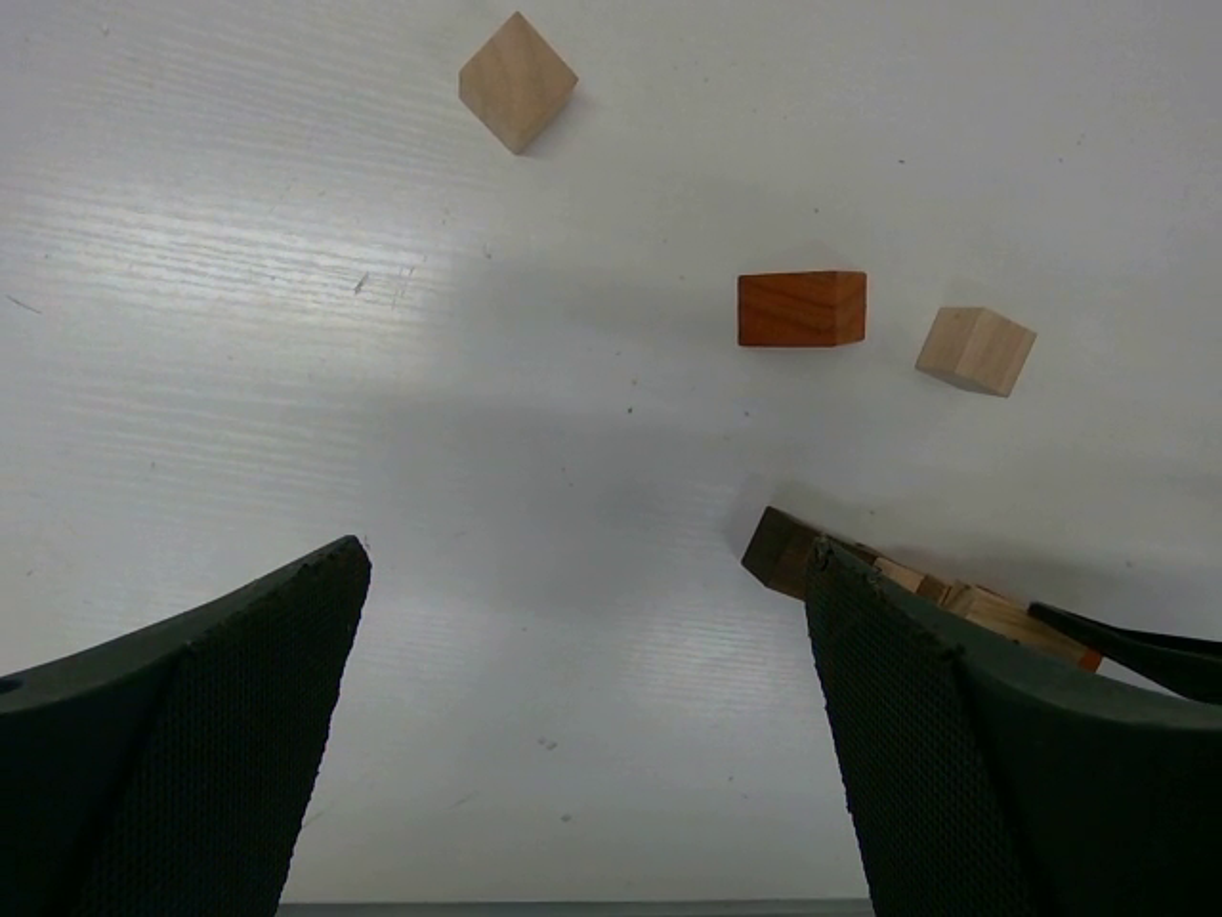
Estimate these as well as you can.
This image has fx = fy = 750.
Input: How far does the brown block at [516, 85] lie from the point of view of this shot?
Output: 10.0 inches
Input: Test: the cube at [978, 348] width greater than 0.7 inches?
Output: yes
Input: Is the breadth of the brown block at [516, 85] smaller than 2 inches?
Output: yes
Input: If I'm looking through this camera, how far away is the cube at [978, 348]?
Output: 12.1 inches
